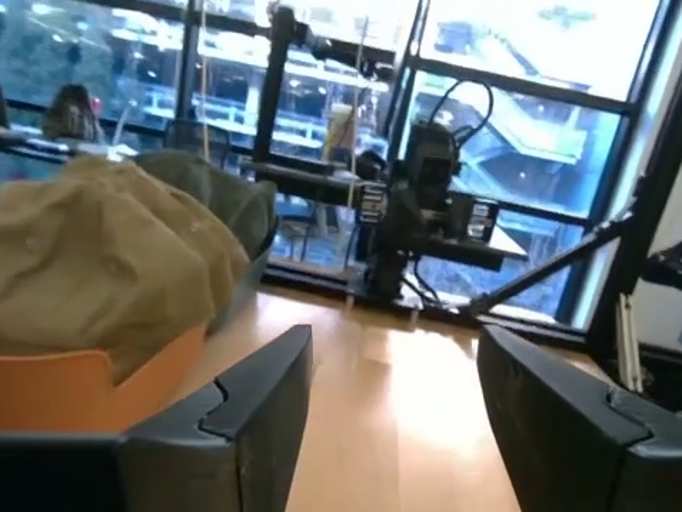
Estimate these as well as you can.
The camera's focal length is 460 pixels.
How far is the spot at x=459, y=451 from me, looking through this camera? 44 centimeters
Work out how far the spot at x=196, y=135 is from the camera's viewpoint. 306 centimeters
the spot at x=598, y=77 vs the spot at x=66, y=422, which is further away the spot at x=598, y=77
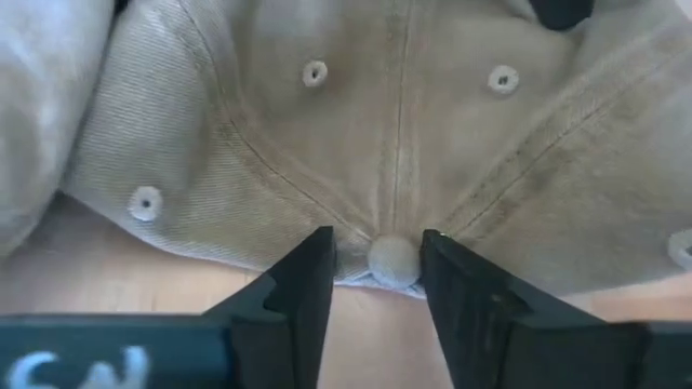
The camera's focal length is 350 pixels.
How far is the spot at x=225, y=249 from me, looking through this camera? 11 centimeters
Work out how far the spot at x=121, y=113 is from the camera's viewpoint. 11 centimeters
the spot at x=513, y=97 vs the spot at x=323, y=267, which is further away the spot at x=513, y=97
